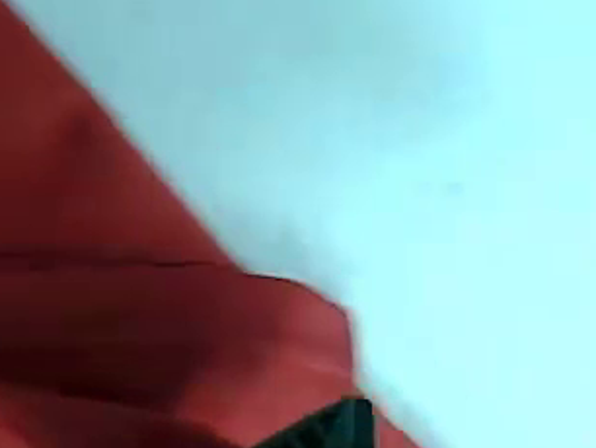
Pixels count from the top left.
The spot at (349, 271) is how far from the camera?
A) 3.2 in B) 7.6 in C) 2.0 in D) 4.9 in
B
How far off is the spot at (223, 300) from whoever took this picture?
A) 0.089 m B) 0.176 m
B
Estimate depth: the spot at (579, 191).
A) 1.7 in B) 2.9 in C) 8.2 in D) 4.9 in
C
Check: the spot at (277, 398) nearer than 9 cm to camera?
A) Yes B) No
B
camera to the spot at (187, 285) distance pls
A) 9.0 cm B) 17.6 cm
B
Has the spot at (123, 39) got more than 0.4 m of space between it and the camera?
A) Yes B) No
B
